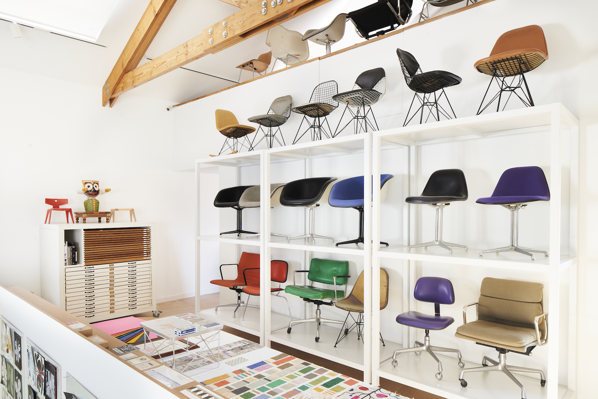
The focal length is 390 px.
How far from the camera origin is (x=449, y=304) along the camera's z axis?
3400 mm

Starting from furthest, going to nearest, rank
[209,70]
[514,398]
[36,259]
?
[209,70]
[36,259]
[514,398]

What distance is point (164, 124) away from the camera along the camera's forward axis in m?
6.65

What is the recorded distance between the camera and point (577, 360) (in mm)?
2834

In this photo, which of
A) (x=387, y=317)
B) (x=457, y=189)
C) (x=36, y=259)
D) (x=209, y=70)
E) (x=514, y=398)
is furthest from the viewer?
(x=209, y=70)

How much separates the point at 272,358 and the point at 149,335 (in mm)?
1376

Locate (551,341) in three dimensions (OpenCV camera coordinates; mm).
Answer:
(1499, 840, 2312)

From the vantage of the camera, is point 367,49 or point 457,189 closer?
point 457,189

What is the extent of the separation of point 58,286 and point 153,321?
2987 mm

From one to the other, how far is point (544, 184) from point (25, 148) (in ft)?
19.5

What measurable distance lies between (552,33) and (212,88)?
16.7 feet

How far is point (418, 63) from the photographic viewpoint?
3539 millimetres

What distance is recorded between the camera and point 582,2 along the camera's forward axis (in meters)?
2.83

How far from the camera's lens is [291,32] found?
5082 millimetres

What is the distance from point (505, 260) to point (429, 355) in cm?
134

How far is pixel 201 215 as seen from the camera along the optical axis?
7121mm

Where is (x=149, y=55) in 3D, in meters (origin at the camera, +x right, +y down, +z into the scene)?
(-2.14, -2.06, 5.59)

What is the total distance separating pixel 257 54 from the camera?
6457 mm

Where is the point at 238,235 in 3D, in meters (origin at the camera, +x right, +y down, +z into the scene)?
(-0.76, 0.46, 4.96)

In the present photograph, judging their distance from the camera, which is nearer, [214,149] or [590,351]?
[590,351]

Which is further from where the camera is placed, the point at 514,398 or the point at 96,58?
the point at 96,58

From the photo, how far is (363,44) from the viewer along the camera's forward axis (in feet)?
13.4

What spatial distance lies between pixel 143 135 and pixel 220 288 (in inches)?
110
